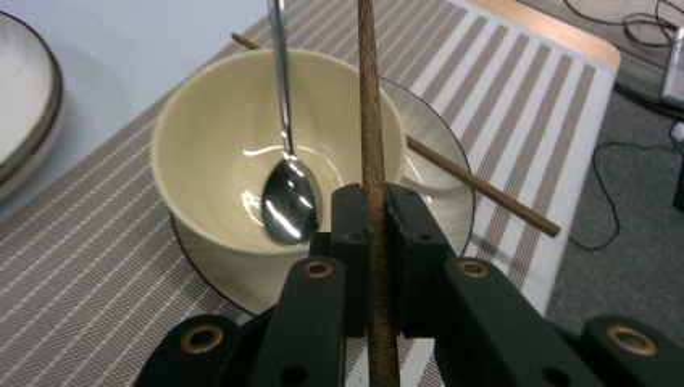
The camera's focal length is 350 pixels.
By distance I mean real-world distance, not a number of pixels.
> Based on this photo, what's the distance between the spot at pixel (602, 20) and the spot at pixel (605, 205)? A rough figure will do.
around 97 cm
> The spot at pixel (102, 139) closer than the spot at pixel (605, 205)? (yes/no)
yes
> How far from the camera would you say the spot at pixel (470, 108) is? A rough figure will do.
around 29 cm
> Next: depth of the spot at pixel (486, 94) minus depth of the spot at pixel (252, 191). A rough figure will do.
around 8 cm
